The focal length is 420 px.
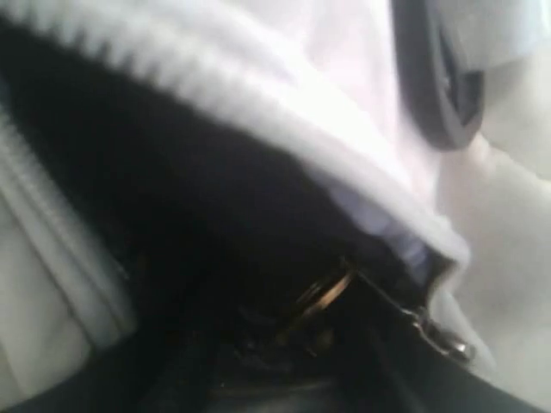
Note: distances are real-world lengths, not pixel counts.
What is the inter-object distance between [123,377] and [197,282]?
3.7cm

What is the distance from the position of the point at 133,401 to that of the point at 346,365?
0.168 feet

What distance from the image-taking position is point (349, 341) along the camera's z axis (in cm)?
9.5

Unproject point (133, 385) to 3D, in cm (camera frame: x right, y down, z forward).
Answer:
(-2.2, 3.0, 6.5)

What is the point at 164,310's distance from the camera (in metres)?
0.089

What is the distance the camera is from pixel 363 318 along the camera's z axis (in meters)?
0.090

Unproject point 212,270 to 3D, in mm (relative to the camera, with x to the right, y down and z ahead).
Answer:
(-15, 20, 102)

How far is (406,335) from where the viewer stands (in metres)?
0.084

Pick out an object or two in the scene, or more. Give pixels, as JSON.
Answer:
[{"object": "metal ring", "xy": [323, 297]}]

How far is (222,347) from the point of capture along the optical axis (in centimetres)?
9.5

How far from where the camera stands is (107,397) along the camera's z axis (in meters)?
0.061

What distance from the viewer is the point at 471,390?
0.216ft

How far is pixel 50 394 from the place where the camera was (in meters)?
0.062
